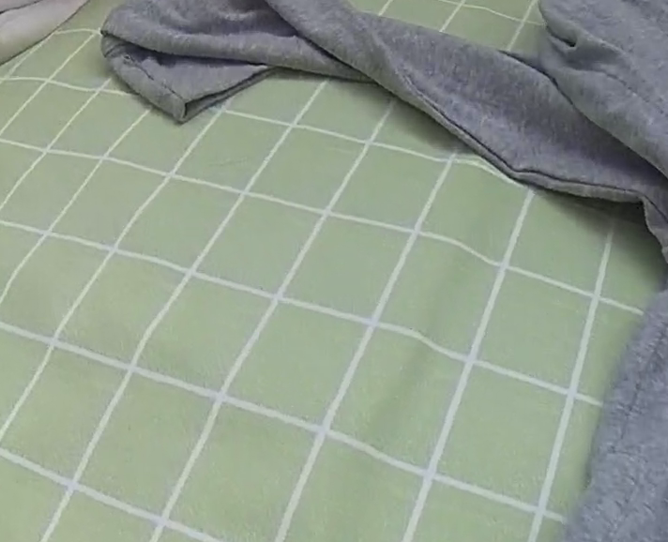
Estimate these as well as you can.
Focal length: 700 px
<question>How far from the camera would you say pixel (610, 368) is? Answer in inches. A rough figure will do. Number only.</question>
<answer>10</answer>
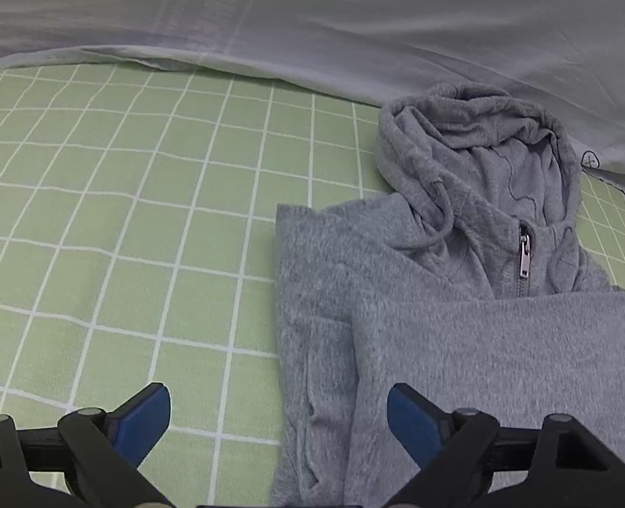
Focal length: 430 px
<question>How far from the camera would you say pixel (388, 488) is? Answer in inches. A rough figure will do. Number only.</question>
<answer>7</answer>
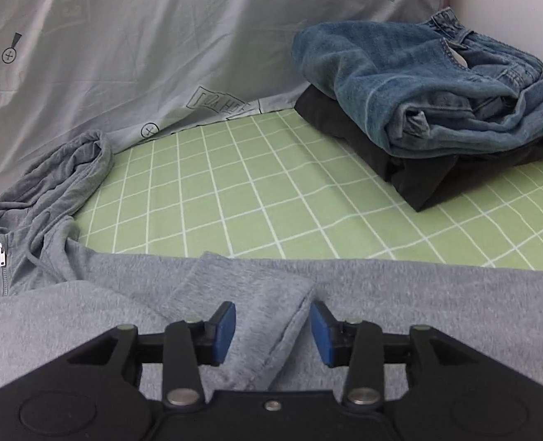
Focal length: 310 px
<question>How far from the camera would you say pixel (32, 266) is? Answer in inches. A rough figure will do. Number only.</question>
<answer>10</answer>
